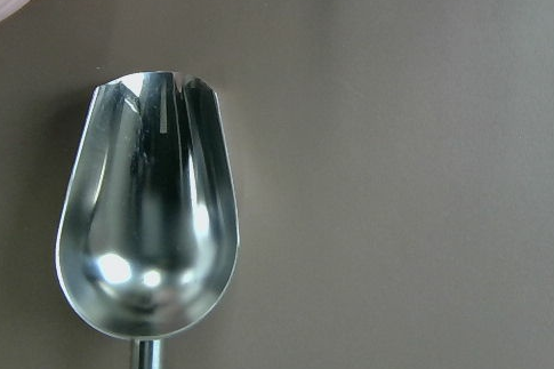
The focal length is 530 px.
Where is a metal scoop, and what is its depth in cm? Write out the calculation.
Position in the image: (149, 239)
Edge pixels: (127, 338), (183, 75)
Apparent size = sqrt((183 - 127)^2 + (338 - 75)^2) = 269 px
Physical size: about 14.7 cm
Depth = focal length * physical size / apparent size = 530 * 14.7 / 269 = 29.0 cm
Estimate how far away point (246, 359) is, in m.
0.324
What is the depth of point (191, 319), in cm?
28.1
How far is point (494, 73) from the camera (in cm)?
33.0
